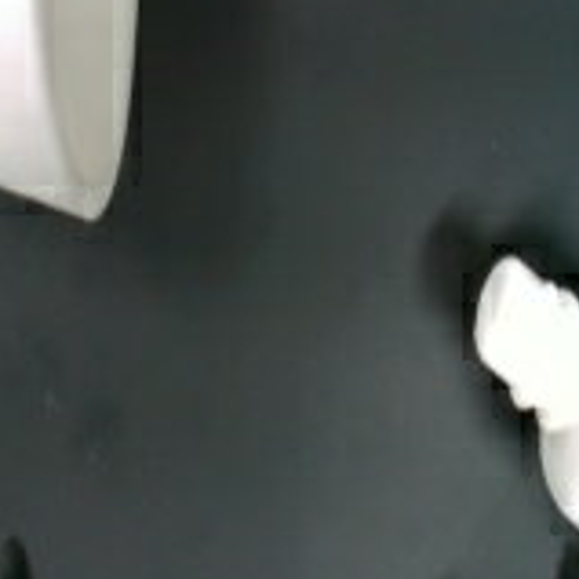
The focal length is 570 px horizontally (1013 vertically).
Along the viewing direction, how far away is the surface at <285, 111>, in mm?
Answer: Approximately 176 mm.
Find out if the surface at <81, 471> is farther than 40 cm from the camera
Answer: nope
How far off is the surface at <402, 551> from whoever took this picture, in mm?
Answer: Looks like 198 mm.
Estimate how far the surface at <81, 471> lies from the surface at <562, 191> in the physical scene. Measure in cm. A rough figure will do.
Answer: Straight line: 16 cm.
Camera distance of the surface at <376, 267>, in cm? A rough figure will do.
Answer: I'd estimate 19 cm.
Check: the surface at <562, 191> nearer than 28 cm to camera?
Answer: yep
